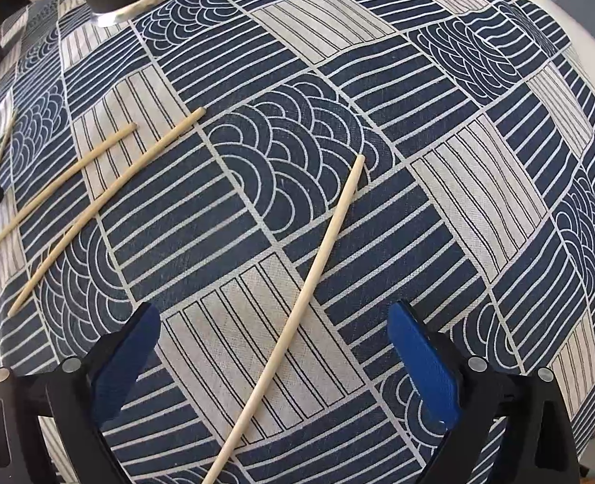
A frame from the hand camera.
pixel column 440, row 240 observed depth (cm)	12
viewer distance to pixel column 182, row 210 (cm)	13
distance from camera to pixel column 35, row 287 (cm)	12
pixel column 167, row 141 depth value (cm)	13
